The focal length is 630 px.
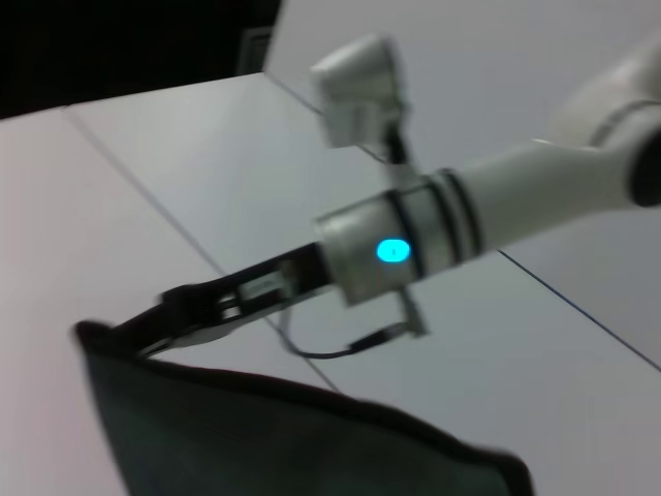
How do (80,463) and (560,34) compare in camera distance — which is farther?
(560,34)

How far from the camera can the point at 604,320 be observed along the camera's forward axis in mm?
826

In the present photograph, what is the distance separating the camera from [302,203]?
34.38 inches

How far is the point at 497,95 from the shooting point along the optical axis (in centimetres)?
85.0

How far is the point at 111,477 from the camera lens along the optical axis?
1.778ft

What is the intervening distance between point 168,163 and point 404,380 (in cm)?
43.9

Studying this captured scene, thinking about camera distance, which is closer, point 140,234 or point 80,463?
point 80,463

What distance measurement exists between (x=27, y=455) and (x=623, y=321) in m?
0.693

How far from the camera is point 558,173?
1.189 ft

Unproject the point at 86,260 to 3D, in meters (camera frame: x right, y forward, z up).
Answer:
(-0.266, 0.710, -0.011)

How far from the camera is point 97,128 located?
0.891m

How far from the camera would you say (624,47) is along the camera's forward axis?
0.736 m

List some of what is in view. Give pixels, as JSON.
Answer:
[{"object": "towel", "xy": [269, 444]}]

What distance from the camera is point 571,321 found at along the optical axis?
0.818 meters

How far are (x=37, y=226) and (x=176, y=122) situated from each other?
0.292 meters

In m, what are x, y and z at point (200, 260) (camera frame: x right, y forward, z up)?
(-0.146, 0.750, -0.012)

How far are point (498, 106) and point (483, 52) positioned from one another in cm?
7.5
